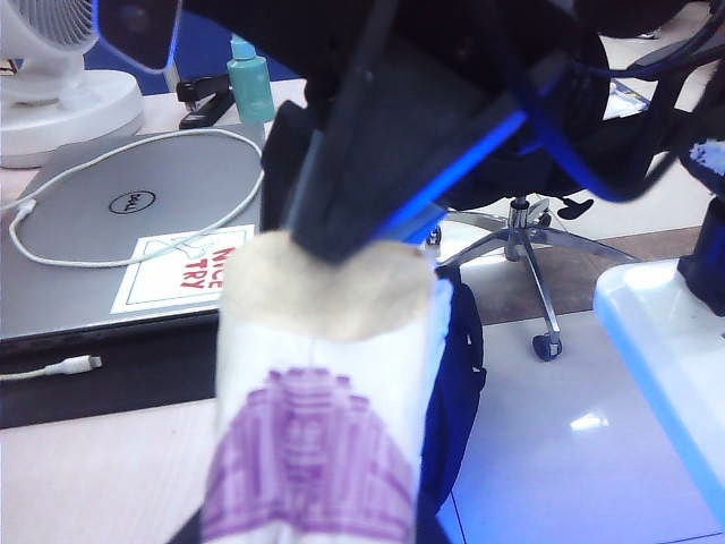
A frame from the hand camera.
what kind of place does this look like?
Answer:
it looks like an office or workspace with a desk and a wheeled chair on a shiny tiled floor.
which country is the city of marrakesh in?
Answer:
marrakesh is in morocco.
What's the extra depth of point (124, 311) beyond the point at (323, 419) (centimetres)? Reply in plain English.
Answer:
Point (124, 311) is farther from the camera than the point at (323, 419) by 26.5 cm.
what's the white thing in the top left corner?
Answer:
a small fan
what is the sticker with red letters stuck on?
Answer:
the grey dell laptop
